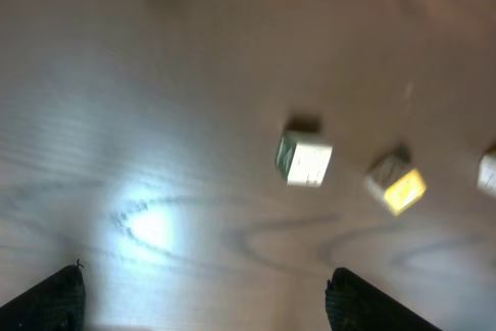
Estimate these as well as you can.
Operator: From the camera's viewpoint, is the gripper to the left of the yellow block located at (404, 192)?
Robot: yes
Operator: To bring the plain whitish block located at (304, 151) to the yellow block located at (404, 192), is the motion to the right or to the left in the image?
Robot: right
